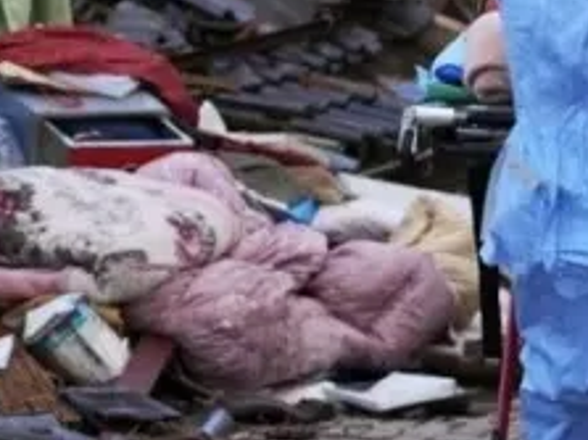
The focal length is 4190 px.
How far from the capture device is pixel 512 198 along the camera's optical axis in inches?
354

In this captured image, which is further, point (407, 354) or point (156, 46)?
point (156, 46)

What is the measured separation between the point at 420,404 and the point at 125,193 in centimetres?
107

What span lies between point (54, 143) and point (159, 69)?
907mm

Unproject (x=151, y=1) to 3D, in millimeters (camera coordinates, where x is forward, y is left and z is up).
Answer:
(16264, 553, 849)

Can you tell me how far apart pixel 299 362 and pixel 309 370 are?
55 millimetres

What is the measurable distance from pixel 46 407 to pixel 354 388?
1104mm

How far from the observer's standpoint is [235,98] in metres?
15.7

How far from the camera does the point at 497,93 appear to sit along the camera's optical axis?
31.3 feet

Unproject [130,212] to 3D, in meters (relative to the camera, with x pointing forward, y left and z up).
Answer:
(12.06, 0.47, 0.02)

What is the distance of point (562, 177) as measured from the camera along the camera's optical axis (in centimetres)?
891

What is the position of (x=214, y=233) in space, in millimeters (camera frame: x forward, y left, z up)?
(12178, 230, -38)

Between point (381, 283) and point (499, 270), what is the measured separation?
116 inches

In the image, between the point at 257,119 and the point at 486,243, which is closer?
the point at 486,243

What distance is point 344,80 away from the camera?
17069 millimetres

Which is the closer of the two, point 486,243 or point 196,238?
point 486,243

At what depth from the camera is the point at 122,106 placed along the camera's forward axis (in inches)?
536

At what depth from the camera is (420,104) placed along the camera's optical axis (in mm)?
9965

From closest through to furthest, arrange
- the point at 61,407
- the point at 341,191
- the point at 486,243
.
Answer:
1. the point at 486,243
2. the point at 61,407
3. the point at 341,191

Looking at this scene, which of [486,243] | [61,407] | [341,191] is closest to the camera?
[486,243]

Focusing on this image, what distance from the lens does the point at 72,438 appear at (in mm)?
11067

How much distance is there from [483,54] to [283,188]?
4286 millimetres

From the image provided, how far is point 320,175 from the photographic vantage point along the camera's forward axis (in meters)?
14.1
